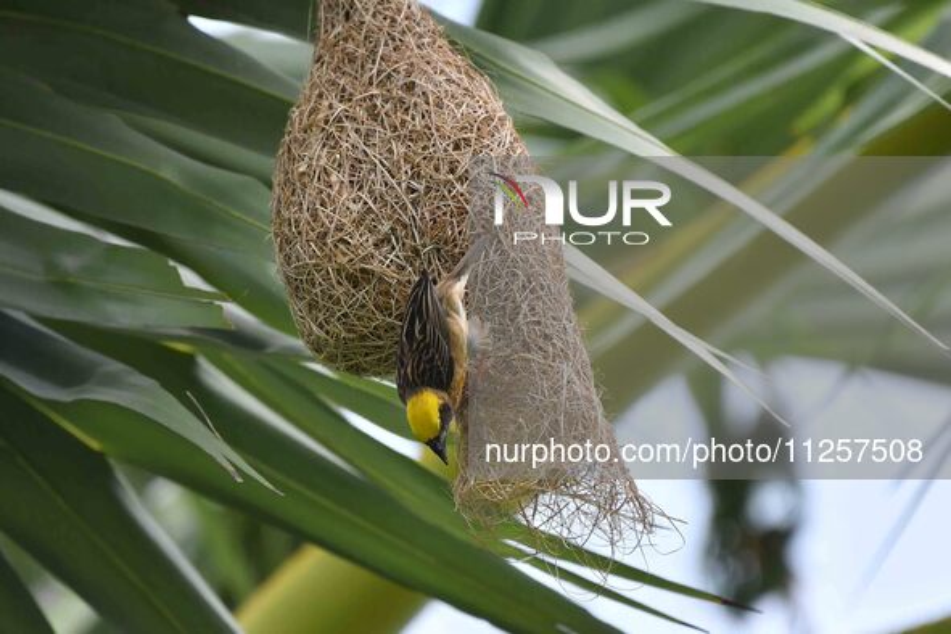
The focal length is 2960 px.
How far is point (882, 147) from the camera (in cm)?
213.8
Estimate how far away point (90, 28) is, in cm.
200.8
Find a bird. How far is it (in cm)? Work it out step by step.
Pixel: (435, 353)
Opposite edges: (424, 443), (473, 243)
Apparent size = sqrt((473 - 424)^2 + (443 - 243)^2) = 206 px
Actual size ≈ 12.6 cm
Distance = focal length * actual size / apparent size = 2960 * 12.6 / 206 = 181.0 cm
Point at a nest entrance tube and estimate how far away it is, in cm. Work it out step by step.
Pixel: (535, 382)
Opposite edges: (493, 160), (567, 539)
Apparent size = sqrt((567 - 493)^2 + (539 - 160)^2) = 386 px
Actual size ≈ 23.6 cm
Distance = focal length * actual size / apparent size = 2960 * 23.6 / 386 = 181.0 cm
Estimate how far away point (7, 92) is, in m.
2.002
